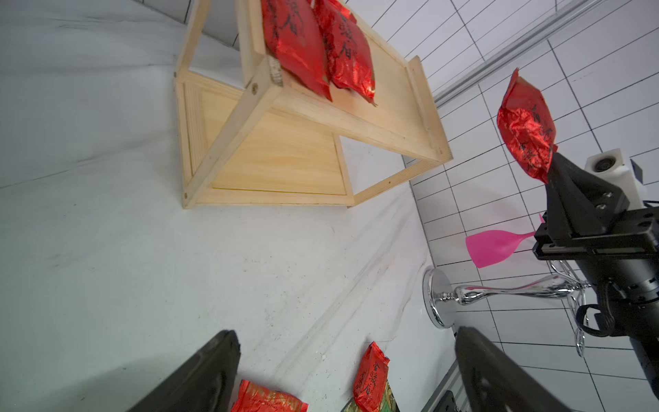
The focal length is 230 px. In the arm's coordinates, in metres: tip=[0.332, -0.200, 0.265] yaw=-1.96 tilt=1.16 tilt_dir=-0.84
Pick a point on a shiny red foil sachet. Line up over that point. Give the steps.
Shiny red foil sachet: at (344, 39)
Where the gripper would land: (181, 341)
Offset right in the image ≈ 0.002 m
Offset up in the image ≈ 0.208 m
Image right, in the arm's axes = (cos(yaw), sin(yaw)) = (cos(-1.96), sin(-1.96)) = (-0.379, -0.925)
Image up, in the arm's axes = (-sin(yaw), cos(yaw)) = (0.925, -0.379)
Move = offset right * image right + offset up * image up = 0.002 * (-0.379, -0.925) + 0.208 * (0.925, -0.379) = (0.192, -0.081) m
Goal = tip + move = (0.332, -0.200) + (0.192, -0.081) = (0.524, -0.281) m
Distance to move = sqrt(0.192^2 + (-0.081)^2) = 0.208 m
Lined up already (within 0.02 m)? 0.208 >= 0.02, so no
